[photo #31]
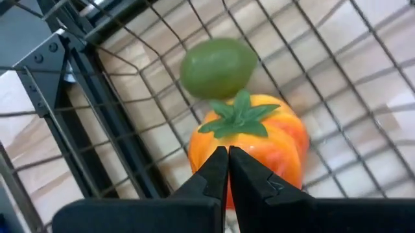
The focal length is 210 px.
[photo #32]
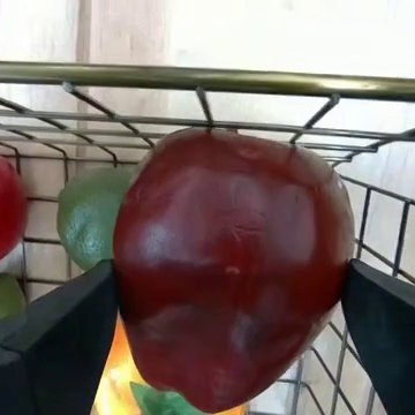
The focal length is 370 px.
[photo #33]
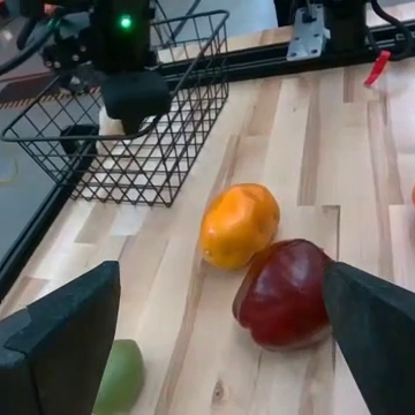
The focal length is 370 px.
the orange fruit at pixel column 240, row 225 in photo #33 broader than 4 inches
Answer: Nope
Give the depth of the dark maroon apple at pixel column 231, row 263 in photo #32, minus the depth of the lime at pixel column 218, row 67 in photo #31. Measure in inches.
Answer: -2.5 inches
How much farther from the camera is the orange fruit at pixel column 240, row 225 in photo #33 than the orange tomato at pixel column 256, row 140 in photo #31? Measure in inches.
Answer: 8.2 inches
